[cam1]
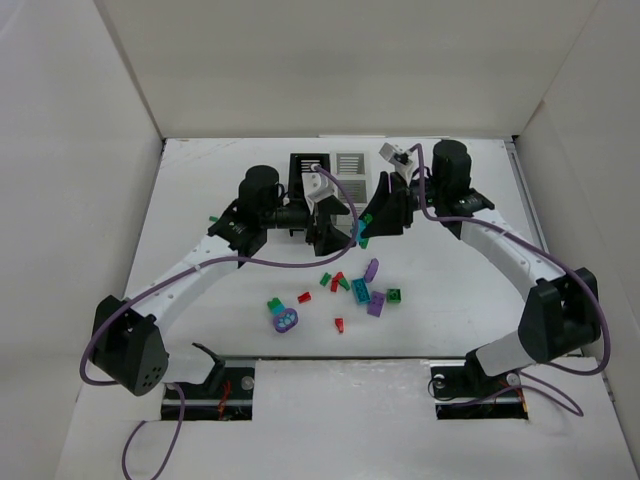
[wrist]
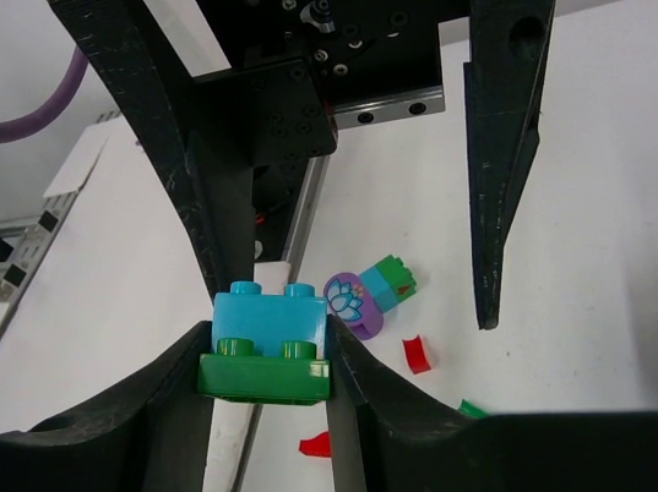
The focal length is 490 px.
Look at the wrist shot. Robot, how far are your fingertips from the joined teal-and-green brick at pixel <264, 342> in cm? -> 1.7 centimetres.
